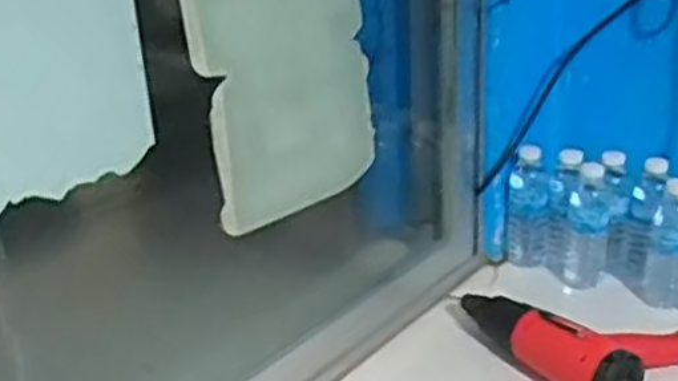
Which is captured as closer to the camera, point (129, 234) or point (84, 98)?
point (84, 98)

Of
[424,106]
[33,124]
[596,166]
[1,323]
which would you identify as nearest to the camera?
[33,124]

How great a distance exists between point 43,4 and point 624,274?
2.593 feet

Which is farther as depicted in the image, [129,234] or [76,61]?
[129,234]

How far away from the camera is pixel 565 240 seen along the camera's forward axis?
1221mm

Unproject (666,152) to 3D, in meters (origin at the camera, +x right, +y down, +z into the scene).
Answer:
(0.467, -0.058, 1.255)

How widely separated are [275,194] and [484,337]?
351 millimetres

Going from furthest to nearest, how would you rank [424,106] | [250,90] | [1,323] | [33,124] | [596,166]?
[424,106] → [596,166] → [1,323] → [250,90] → [33,124]

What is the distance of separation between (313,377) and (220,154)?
0.332 m

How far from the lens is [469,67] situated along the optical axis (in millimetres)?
1191

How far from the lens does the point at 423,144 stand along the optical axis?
4.345ft

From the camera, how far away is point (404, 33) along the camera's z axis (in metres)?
1.255

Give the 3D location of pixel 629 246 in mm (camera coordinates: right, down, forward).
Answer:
(383, 71, 1160)

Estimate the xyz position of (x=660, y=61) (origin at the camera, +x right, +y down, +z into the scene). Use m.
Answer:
(0.431, -0.176, 1.193)

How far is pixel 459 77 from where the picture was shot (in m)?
1.200

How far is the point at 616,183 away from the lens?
3.867 feet

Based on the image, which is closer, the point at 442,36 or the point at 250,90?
the point at 250,90

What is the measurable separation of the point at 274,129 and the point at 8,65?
265 millimetres

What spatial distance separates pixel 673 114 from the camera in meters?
1.216

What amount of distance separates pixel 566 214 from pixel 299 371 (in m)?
0.409

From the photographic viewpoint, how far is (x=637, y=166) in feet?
4.275

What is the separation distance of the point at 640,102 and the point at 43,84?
0.812 m

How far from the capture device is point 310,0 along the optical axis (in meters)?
0.916
